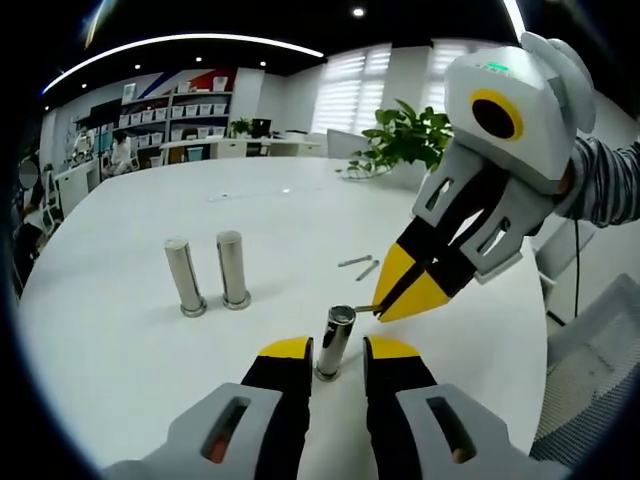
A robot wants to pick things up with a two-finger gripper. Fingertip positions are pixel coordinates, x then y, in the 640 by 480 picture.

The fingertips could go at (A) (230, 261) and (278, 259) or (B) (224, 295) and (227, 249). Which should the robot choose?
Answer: B

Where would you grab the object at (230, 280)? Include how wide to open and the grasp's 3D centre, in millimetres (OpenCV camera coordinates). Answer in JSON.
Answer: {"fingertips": [[207, 271], [257, 265]], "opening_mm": 42, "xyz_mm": [-82, 20, 155]}

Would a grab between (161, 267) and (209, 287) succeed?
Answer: Yes

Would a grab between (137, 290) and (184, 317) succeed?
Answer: No

